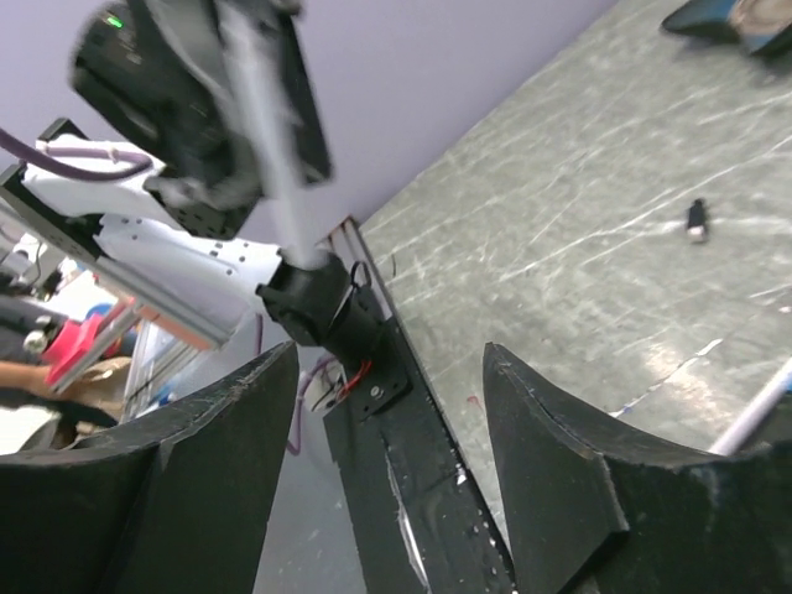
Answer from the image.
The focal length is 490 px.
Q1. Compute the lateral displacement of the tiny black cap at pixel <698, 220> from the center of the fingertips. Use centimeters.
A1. 24.5 cm to the right

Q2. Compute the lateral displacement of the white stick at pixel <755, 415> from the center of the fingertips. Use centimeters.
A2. 22.6 cm to the right

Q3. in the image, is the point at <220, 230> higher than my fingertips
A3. yes

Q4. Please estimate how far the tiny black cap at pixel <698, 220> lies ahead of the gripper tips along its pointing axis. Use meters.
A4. approximately 0.222 m

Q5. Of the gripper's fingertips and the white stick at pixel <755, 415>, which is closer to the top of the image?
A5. the gripper's fingertips

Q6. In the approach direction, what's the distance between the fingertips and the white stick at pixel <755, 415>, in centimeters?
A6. approximately 5.7 cm

